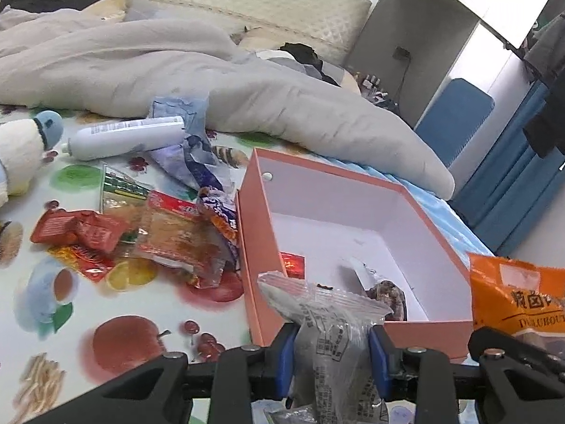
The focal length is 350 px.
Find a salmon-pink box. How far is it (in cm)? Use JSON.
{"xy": [323, 212], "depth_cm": 66.0}
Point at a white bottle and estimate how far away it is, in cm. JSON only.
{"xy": [149, 134], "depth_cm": 53.9}
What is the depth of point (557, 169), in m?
1.907
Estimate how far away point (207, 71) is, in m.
0.724
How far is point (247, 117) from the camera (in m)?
0.786
